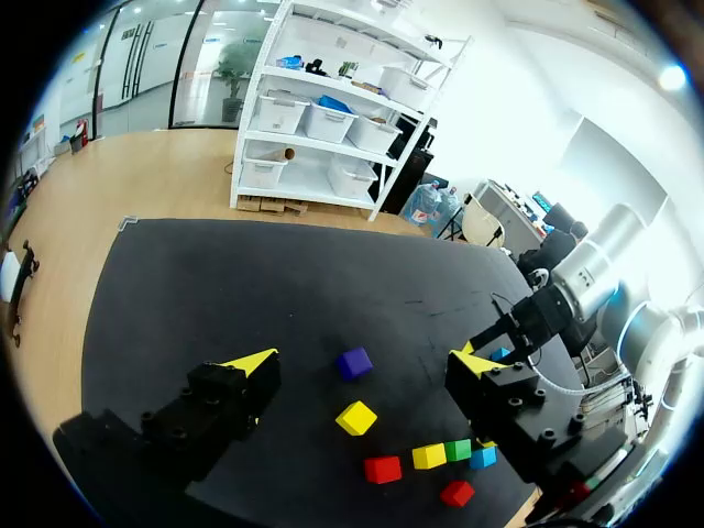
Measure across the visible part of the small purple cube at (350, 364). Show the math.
Real span ≈ 3.8 cm
Endpoints: (340, 370), (368, 356)
Span in pixels = sqrt((368 - 340)^2 + (370 - 356)^2) = 31 px
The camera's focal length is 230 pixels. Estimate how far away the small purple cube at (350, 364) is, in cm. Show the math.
Distance = focal length * real span / span in pixels = 230 * 3.8 / 31 = 28.2 cm
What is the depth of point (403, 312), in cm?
38.5
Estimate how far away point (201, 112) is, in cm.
199.5
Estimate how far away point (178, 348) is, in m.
0.197
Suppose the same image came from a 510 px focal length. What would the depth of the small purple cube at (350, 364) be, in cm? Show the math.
Distance = focal length * real span / span in pixels = 510 * 3.8 / 31 = 62.5 cm
